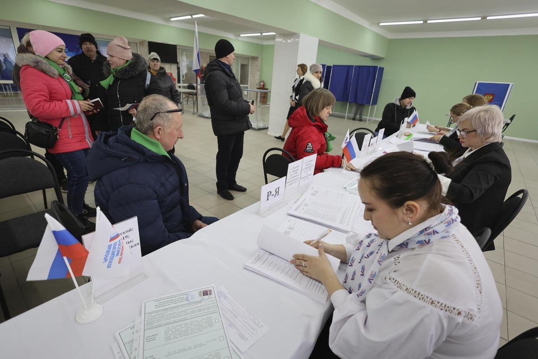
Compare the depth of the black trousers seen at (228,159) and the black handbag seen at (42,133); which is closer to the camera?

The black handbag.

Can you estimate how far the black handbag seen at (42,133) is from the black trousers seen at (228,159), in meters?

Roughly 1.613 meters.

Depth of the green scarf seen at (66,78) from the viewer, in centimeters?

Roughly 241.3 centimeters.

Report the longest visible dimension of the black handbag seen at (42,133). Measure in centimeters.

Roughly 25.9 centimeters.

